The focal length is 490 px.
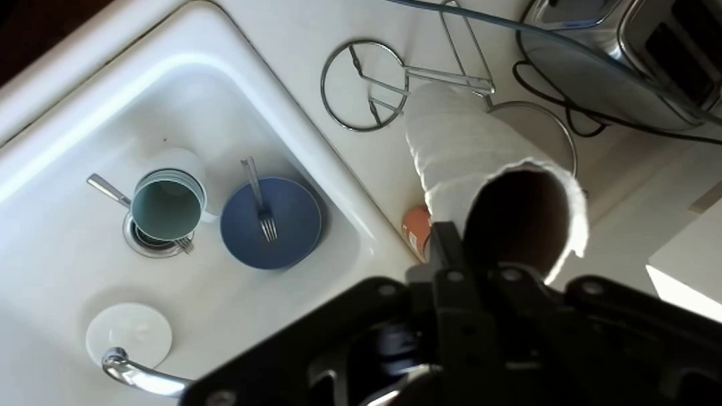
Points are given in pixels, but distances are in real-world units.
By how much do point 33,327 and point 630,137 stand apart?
1.043 m

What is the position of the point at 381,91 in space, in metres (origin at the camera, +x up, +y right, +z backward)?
(0.159, 0.029, -0.696)

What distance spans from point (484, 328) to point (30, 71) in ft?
2.146

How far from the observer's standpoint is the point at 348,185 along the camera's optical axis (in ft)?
2.363

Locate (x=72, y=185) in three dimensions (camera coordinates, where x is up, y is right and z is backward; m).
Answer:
(0.029, -0.466, -0.798)

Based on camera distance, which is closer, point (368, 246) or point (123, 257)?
point (368, 246)

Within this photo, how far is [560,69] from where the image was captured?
2.246ft

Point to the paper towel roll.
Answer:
[481,139]

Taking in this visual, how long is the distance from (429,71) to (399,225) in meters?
0.240

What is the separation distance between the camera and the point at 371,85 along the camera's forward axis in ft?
2.260

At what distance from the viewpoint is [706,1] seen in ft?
1.871

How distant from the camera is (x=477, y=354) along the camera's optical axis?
0.296ft

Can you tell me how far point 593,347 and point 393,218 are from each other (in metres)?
0.679

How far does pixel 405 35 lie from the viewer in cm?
67.9

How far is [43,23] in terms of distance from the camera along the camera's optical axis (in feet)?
4.344

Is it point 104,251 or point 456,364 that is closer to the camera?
point 456,364

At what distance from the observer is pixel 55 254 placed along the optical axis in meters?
0.820

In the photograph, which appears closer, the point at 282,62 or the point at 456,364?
the point at 456,364
